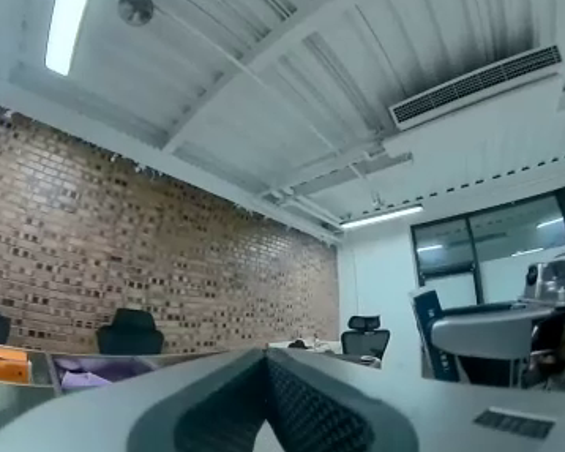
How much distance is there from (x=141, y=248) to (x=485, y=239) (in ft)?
22.248

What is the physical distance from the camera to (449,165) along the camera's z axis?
12.516ft

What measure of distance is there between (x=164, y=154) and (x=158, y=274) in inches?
64.61

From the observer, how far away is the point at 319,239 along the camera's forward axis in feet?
19.049

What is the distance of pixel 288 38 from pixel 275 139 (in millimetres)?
1634

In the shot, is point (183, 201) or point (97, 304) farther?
point (183, 201)

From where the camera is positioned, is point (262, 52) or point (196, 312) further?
point (196, 312)

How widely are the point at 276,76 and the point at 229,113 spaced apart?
2.601ft

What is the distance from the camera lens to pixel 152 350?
6.831 ft

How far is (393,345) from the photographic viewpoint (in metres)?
4.985

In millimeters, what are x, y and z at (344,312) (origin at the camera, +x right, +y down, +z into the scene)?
(1597, 2191, 5806)

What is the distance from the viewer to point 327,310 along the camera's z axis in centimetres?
541.3

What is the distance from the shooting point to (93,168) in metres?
2.287

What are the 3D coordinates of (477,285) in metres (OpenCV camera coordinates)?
(4.468, 1.343, 4.560)

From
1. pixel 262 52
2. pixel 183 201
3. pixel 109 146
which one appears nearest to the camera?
pixel 262 52

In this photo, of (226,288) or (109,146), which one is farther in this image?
(226,288)

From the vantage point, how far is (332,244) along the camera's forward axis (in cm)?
622.3

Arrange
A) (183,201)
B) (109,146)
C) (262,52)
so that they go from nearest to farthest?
(262,52) → (109,146) → (183,201)

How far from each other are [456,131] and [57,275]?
4.676 meters

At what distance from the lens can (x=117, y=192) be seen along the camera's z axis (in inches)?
97.23

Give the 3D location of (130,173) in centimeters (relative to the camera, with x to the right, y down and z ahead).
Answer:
(-190.2, -66.9, 263.5)

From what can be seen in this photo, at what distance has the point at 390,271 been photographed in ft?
18.112

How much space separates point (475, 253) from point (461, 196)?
1370mm
